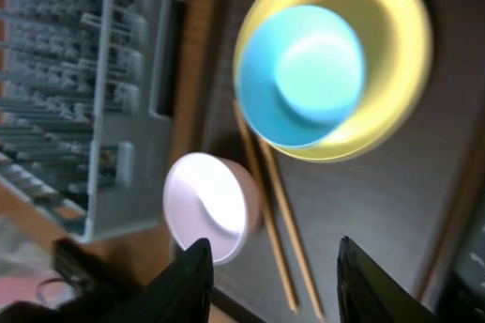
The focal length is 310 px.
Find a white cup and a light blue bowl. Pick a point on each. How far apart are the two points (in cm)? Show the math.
White cup: pixel (210, 190), depth: about 37.6 cm
Light blue bowl: pixel (302, 69), depth: about 30.4 cm
Offset across the image: about 16.7 cm
Depth offset = 37.6 - 30.4 = 7.2 cm
Distance = sqrt(offset across the image^2 + depth offset^2) = sqrt(16.7^2 + 7.2^2) = 18.2 cm
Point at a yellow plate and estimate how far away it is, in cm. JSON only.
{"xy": [381, 8], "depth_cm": 26.0}
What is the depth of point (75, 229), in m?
0.394
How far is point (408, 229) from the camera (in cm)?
26.4
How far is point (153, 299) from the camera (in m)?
0.062
